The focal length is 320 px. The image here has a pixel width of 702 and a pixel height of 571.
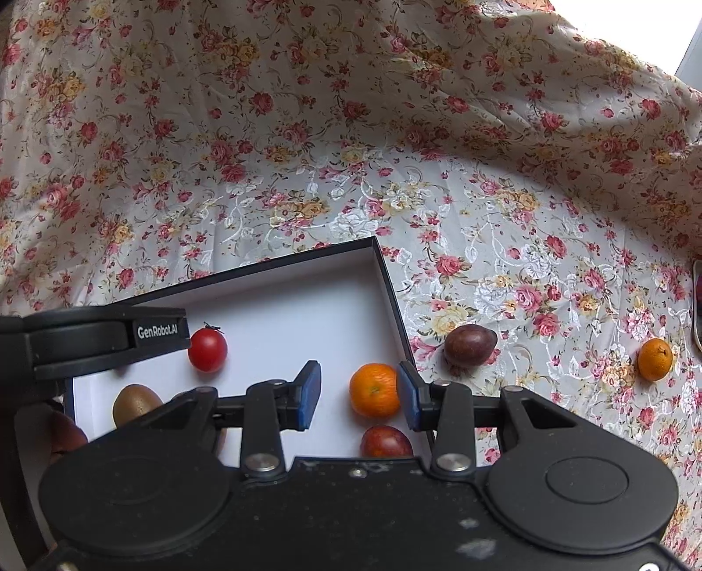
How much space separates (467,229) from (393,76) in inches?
7.05

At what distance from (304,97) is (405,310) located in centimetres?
26.0

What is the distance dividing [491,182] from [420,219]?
10.2cm

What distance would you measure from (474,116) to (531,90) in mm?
77

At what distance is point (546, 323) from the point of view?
0.26m

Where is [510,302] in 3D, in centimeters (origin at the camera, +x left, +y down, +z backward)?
(-13.5, 1.4, -27.1)

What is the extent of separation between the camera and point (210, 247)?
30.5cm

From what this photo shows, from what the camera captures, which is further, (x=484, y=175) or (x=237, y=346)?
(x=484, y=175)

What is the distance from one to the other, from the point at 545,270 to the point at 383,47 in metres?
0.27

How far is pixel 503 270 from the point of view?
284 millimetres

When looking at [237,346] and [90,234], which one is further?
[90,234]

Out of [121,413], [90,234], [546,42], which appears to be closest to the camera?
[121,413]

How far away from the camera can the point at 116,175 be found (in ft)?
0.98

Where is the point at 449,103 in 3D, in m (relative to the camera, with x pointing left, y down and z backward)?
(-0.094, -0.195, -0.300)

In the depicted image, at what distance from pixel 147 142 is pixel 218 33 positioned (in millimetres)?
150

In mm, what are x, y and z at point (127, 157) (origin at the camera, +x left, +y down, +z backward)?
(276, -154, -294)

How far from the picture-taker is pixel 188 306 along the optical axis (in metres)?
0.27

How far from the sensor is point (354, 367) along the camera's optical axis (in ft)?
0.82

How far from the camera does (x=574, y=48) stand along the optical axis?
219 millimetres

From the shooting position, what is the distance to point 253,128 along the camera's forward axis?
1.074 feet

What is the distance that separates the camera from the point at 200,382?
0.805 ft

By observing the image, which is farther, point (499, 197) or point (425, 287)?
point (499, 197)

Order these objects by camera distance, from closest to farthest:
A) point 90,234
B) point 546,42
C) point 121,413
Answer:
point 121,413
point 546,42
point 90,234
